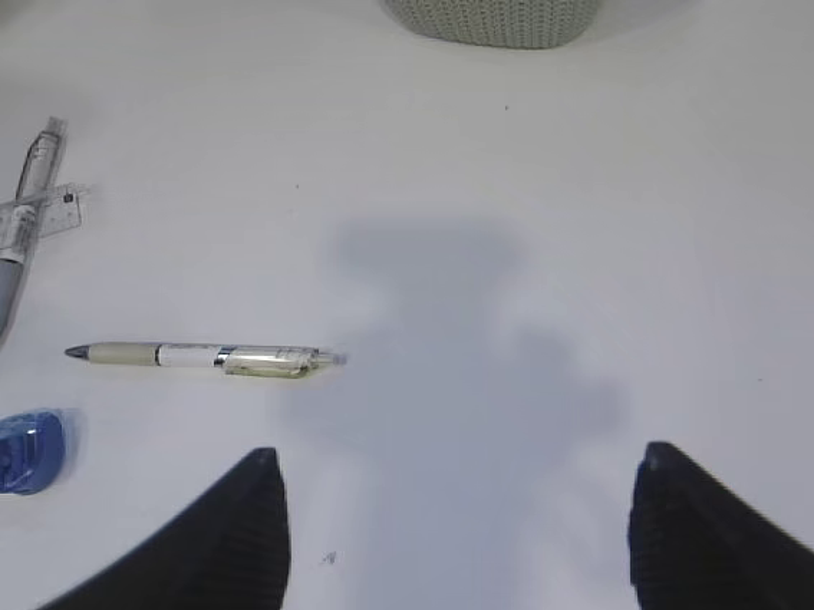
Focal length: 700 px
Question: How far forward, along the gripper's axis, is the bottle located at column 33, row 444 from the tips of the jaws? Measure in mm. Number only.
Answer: 206

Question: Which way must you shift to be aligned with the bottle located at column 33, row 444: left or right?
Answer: left

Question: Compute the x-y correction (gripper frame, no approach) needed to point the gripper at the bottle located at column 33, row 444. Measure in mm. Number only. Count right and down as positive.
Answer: (-209, 133)

